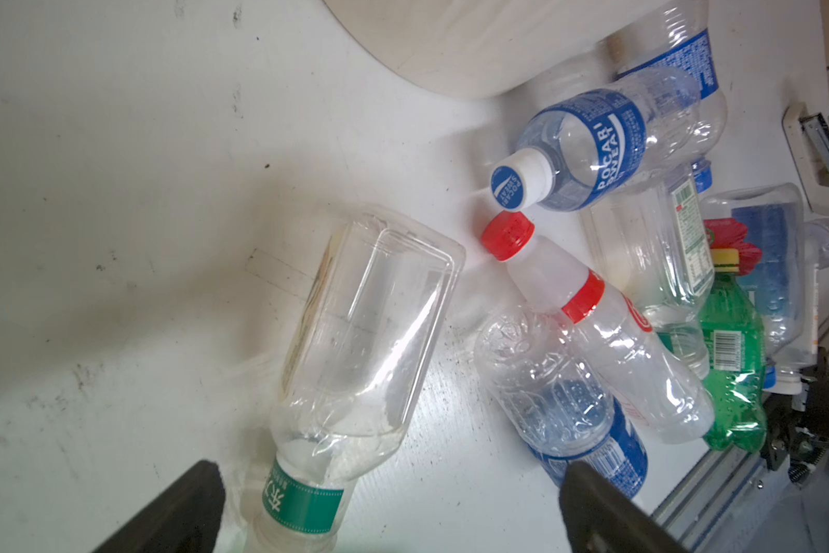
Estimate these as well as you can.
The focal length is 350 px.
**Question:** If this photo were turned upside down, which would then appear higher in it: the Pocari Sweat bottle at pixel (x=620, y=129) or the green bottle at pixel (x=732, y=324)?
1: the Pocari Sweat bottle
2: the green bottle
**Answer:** 2

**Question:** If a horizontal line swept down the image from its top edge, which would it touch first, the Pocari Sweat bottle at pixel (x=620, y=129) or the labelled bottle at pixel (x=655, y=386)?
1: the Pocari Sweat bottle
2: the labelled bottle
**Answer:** 1

